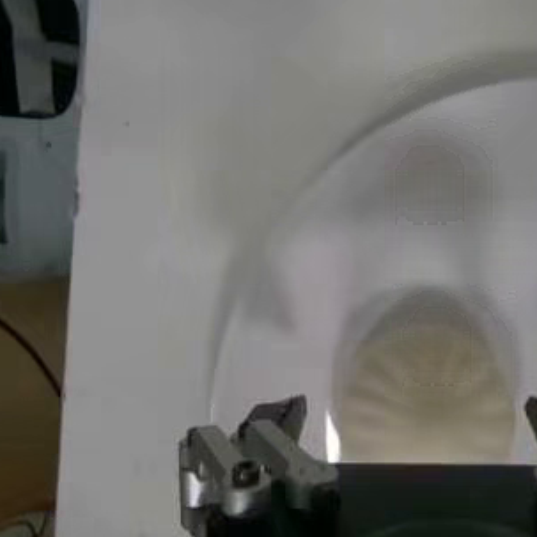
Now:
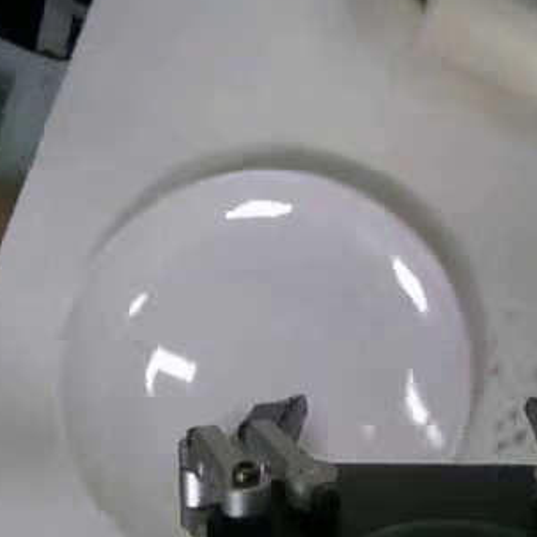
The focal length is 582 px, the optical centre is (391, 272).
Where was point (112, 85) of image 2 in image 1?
[163, 54]
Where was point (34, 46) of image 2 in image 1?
[18, 111]
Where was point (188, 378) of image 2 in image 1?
hidden
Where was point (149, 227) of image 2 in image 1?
[297, 255]
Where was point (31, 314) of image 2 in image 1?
[144, 452]
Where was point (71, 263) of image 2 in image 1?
[183, 351]
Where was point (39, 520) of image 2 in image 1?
out of view
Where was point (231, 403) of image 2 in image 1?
hidden
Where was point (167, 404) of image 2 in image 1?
hidden
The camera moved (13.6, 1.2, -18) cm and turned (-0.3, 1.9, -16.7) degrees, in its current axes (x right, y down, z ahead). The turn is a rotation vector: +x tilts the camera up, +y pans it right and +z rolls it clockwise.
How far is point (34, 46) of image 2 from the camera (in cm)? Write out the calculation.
Same point in image 1: (18, 111)
Lens distortion: small
Without the rotation = (18, 111) rotated by (0.3, -1.9, 16.7) degrees = (54, -1)
Disparity in y = -1 − 46 = -47 px
Pixels from centre = -1 − 272 = -273 px
Depth = (focal length × move down − pixels from centre × move ahead) / disparity = (582 × 1.2 − (-273) × (-18)) / (-47) = (698.4 − 4914) / (-47) = -4215.6 / (-47) = 89.7 cm
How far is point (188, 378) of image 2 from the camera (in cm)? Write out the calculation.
Same point in image 1: hidden, so can't triangulate
Estimated depth ≈ 45.3 cm
